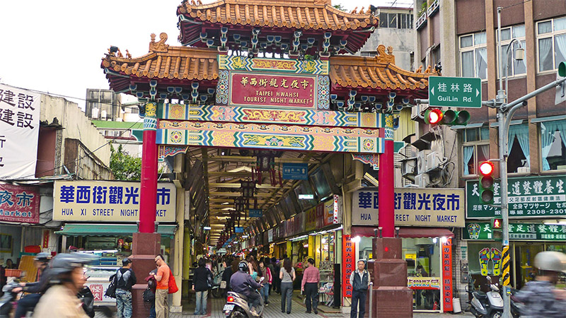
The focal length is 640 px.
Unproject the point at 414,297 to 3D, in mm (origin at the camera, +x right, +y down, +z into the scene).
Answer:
(4402, 4639, 21469)

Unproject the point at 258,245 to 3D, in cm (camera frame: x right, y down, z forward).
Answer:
(-197, 701, 5178)

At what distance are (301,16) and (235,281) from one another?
8195 millimetres

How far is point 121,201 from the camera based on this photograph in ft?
68.5

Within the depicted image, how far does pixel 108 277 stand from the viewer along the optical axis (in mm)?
20234

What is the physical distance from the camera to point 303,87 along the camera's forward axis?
18672 millimetres

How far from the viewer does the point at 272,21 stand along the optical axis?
17.7 meters

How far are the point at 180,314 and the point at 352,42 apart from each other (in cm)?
994

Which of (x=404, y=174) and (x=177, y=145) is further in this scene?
(x=404, y=174)

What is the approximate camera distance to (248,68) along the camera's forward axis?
731 inches

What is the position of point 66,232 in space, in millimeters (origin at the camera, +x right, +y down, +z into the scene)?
(-6791, 2315, 20047)

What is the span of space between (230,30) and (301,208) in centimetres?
1332

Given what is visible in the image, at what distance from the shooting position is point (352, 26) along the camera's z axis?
59.9ft

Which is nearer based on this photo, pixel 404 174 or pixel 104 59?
pixel 104 59

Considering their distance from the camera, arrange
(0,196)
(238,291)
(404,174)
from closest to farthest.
(238,291) → (0,196) → (404,174)

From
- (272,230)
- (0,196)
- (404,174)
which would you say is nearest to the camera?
(0,196)

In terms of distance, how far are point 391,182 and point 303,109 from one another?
10.8 feet

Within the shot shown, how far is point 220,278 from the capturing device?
95.6 feet

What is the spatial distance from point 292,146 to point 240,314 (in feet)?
17.7

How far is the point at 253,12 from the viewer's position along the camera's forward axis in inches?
738

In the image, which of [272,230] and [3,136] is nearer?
[3,136]

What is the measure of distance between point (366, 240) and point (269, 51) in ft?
24.3

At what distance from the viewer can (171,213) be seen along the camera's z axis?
68.6 ft
